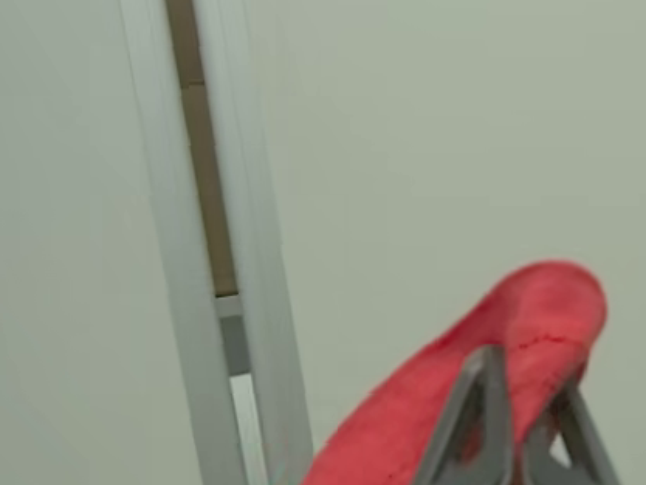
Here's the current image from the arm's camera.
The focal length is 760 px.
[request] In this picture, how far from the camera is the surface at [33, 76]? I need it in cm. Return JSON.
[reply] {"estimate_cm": 60.6}
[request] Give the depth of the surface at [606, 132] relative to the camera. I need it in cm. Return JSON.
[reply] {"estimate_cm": 73.2}
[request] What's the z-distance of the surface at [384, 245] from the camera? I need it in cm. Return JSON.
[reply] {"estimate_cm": 65.2}
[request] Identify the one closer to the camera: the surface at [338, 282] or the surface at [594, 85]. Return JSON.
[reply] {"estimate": "surface at [338, 282]"}
